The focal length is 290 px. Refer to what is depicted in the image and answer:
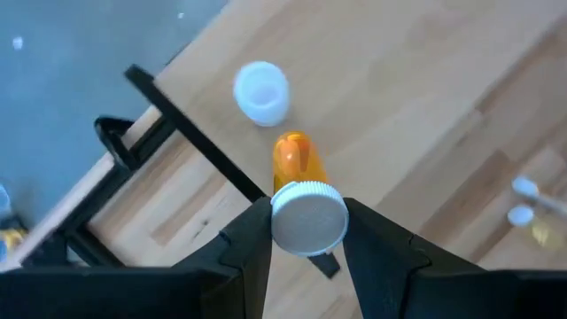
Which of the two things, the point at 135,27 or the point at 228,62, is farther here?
the point at 135,27

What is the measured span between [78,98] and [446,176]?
1393 mm

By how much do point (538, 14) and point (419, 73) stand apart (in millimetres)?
103

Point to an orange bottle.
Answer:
(295,159)

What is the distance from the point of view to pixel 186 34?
3.918 feet

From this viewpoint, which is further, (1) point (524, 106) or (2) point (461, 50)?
(1) point (524, 106)

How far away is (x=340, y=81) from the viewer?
0.737 feet

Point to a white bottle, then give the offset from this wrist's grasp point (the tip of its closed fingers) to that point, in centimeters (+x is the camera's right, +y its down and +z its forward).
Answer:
(261, 91), offset (-2.4, -6.0, 5.7)

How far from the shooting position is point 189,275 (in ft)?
0.115

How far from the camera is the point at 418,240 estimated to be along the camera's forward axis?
72 mm

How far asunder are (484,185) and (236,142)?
0.335m

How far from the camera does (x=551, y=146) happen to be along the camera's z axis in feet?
1.210

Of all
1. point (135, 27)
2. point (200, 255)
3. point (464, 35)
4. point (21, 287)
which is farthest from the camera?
point (135, 27)

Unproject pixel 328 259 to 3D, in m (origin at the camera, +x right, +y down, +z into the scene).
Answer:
(0.029, 0.066, 0.196)

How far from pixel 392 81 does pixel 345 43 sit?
4.7cm

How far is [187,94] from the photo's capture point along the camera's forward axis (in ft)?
0.743

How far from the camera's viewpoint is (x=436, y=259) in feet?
0.202

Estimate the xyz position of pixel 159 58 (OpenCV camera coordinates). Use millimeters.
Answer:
(-526, -433, 1198)

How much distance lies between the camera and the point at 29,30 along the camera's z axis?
119.9 cm
